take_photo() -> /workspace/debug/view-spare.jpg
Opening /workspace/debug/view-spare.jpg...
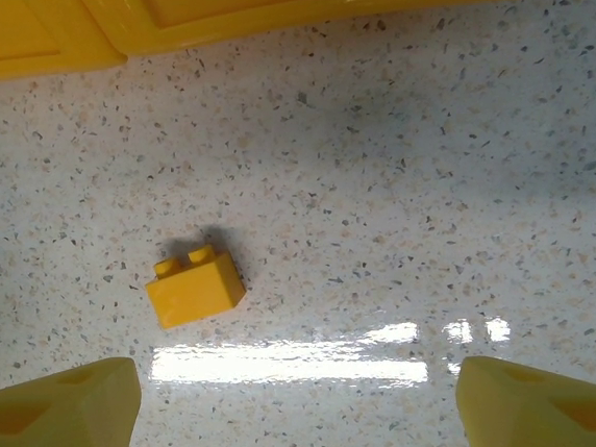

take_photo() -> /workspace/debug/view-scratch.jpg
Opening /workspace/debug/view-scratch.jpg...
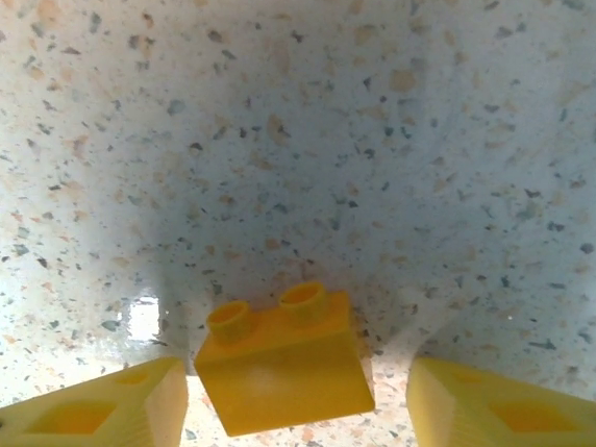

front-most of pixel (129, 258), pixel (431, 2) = pixel (431, 2)
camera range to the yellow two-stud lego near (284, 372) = 0.08 meters
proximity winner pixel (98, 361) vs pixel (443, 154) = pixel (443, 154)
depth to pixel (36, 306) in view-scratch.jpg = 0.10 meters
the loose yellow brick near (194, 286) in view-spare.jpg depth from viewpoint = 0.15 meters
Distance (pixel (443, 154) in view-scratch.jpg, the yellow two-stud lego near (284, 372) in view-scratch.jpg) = 0.05 meters
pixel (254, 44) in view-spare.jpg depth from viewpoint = 0.14 meters
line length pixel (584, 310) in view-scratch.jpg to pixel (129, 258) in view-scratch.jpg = 0.10 meters
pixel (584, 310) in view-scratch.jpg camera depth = 0.08 meters
